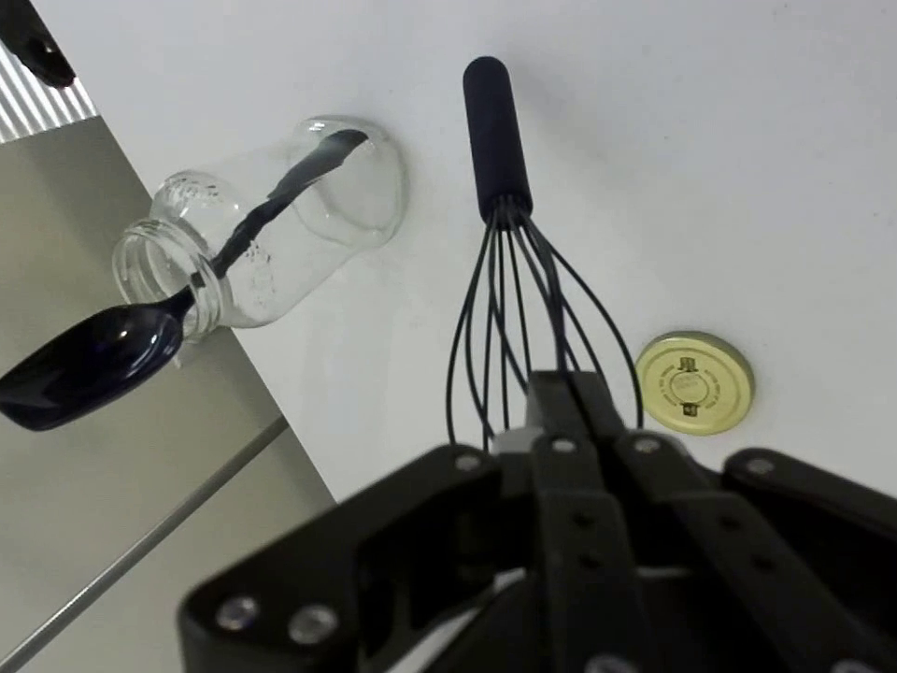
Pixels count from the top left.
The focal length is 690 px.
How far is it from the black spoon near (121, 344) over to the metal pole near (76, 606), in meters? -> 0.419 meters
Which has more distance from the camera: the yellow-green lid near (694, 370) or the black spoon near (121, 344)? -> the yellow-green lid
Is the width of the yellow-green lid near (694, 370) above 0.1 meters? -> no
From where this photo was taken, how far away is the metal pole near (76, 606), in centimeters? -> 60.0 centimeters
